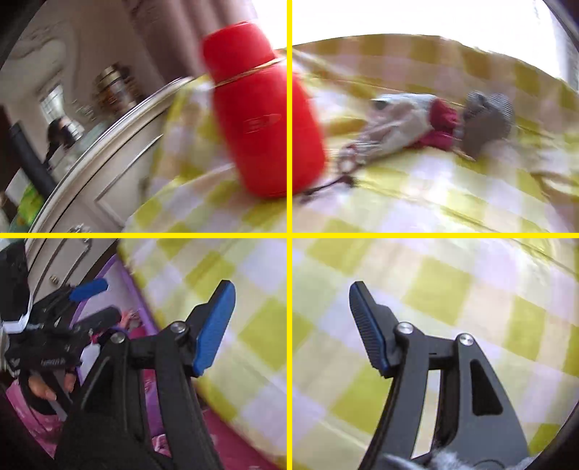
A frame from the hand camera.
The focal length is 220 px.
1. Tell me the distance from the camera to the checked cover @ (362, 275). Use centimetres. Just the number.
19.8
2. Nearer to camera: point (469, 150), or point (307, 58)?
point (469, 150)
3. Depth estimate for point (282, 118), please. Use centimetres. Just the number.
22.4
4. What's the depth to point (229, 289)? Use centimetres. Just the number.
11.0
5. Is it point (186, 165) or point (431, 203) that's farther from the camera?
point (186, 165)
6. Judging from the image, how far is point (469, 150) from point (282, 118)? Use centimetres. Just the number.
27.9
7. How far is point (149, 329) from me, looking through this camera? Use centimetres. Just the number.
21.4
